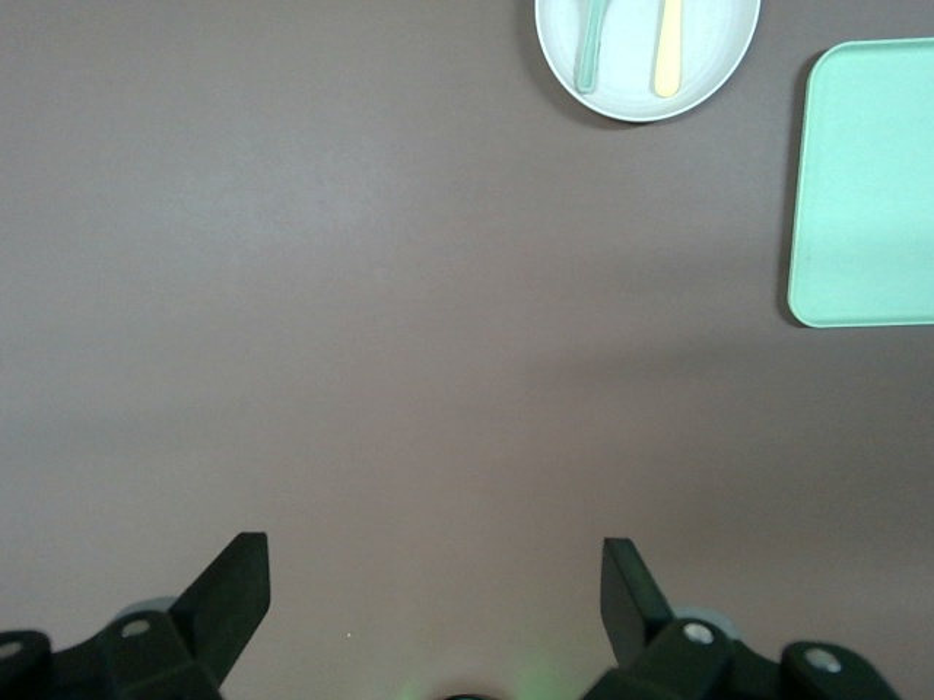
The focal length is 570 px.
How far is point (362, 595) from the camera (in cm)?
65.9
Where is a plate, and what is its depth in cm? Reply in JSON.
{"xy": [718, 28], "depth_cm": 51.9}
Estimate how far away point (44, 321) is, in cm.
59.5
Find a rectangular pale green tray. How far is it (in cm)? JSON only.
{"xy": [864, 212], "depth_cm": 54.8}
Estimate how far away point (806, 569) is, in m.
0.64
